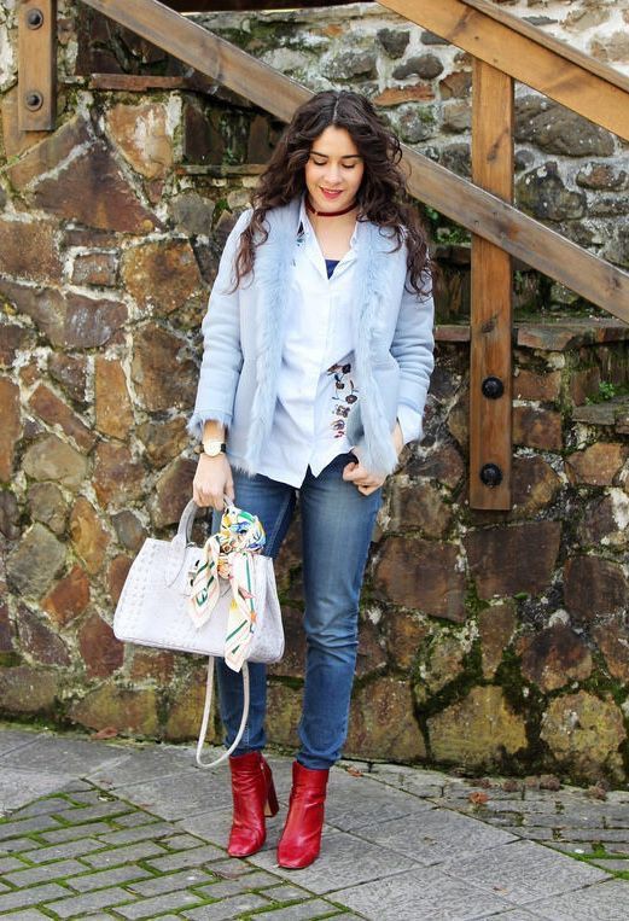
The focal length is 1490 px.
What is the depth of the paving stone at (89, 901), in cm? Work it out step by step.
Opposite edges: (49, 913), (129, 894)
Real size: about 18.9 cm
Size in pixels = sqrt((129 - 49)^2 + (913 - 894)^2) = 82 px
Depth = focal length * real size / size in pixels = 1490 * 18.9 / 82 = 343.4 cm
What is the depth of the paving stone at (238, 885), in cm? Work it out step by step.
Opposite edges: (202, 886), (274, 884)
Real size: about 17.0 cm
Size in pixels = sqrt((274 - 202)^2 + (886 - 884)^2) = 72 px
Depth = focal length * real size / size in pixels = 1490 * 17.0 / 72 = 351.8 cm
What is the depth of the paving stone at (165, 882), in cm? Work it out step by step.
Opposite edges: (131, 891), (208, 874)
Real size: about 18.6 cm
Size in pixels = sqrt((208 - 131)^2 + (891 - 874)^2) = 79 px
Depth = focal length * real size / size in pixels = 1490 * 18.6 / 79 = 350.8 cm
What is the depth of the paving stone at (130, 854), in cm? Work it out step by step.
Opposite edges: (91, 864), (162, 847)
Real size: about 18.2 cm
Size in pixels = sqrt((162 - 91)^2 + (864 - 847)^2) = 73 px
Depth = focal length * real size / size in pixels = 1490 * 18.2 / 73 = 371.5 cm
